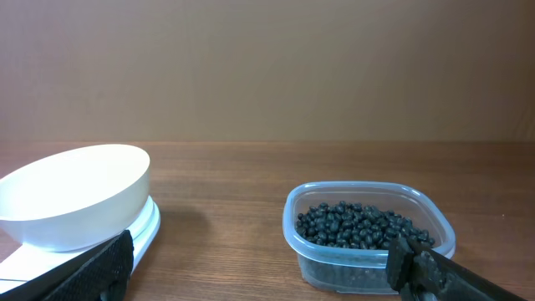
Q1. Tell me whether the scale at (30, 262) is left or right of the end effector. Use a full sentence.
A1. With respect to the fingers, the scale is located on the left.

Q2. How far would my fingertips travel in a straight line to get to the bowl at (73, 196)? Use a full sentence.
A2. Distance from the claw tips to the bowl at (73, 196) is estimated at 38.5 cm.

Q3. Would moving the gripper 19 cm in its pointing direction leave it still before the scale?
A3. nope

Q4. End effector frame, image vertical: up or down toward the scale? Use a full sentence.
A4. In the wrist camera image, pointing straight at the scale requires the gripper to move down.

